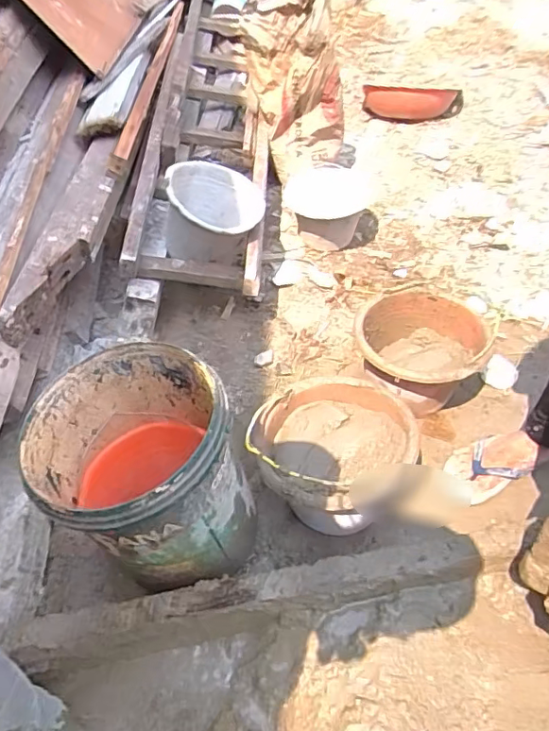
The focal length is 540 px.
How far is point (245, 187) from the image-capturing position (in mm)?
1466

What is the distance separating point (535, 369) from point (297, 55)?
112.1 centimetres

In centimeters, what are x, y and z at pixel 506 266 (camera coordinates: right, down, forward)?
(66.2, -28.1, 155.2)

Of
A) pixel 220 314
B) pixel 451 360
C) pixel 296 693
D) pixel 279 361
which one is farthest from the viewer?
pixel 220 314

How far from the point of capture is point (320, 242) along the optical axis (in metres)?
1.619

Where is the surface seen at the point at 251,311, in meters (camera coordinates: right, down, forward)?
(-0.062, -0.148, 1.478)

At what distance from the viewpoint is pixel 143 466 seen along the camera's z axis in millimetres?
986

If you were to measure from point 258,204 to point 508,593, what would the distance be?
3.556 ft

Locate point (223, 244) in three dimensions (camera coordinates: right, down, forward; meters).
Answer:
(-0.140, -0.333, 1.489)

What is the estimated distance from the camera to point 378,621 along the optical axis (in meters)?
0.828

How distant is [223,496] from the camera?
32.86 inches

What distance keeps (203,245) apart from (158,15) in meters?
1.550

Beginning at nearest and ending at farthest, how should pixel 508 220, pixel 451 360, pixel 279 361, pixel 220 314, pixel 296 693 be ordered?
pixel 296 693
pixel 451 360
pixel 279 361
pixel 220 314
pixel 508 220

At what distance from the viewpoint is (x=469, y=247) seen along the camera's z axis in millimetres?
1622

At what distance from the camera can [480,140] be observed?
208.9 cm

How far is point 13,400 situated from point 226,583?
63.4 cm

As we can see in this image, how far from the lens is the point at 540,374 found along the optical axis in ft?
4.188

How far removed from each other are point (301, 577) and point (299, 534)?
18.0 centimetres

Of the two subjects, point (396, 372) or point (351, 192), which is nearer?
point (396, 372)

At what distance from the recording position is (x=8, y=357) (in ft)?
3.523

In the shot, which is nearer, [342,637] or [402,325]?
[342,637]

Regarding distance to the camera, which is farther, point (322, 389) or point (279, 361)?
point (279, 361)

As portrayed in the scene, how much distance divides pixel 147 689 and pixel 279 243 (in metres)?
1.255
